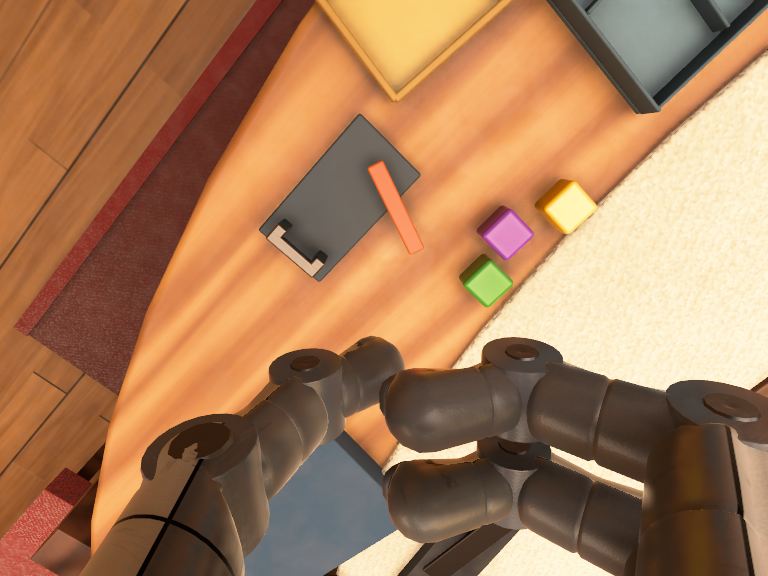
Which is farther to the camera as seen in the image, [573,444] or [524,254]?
[524,254]

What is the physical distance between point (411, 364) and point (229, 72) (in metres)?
0.88

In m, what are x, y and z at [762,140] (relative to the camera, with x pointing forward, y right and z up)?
(0.350, 0.310, 0.121)

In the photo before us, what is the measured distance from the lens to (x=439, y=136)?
353 mm

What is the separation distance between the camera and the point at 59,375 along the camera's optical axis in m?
1.25

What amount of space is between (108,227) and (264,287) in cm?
91.7

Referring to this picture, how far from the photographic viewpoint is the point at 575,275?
0.39 meters

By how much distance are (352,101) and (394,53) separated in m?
0.05

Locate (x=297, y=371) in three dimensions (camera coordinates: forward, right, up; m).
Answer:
(0.105, -0.021, -0.020)

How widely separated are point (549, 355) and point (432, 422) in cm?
2.9

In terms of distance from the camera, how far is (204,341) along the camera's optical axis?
409 mm

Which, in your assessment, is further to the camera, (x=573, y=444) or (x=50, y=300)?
(x=50, y=300)

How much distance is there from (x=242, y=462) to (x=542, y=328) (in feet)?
1.22

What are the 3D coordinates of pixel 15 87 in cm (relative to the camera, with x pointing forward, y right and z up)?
(100.2, -86.4, 47.0)

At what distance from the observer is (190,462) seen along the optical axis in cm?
7.3

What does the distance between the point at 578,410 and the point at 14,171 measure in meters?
1.41

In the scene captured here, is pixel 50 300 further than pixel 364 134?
Yes

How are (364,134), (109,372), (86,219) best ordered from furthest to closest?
(109,372), (86,219), (364,134)

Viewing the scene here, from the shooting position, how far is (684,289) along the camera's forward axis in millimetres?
391

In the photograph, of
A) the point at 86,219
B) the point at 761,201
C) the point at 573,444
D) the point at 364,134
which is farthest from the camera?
the point at 86,219

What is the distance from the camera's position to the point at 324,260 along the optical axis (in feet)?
1.17

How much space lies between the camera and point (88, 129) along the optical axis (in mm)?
1034

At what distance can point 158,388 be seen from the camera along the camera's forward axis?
1.393 feet
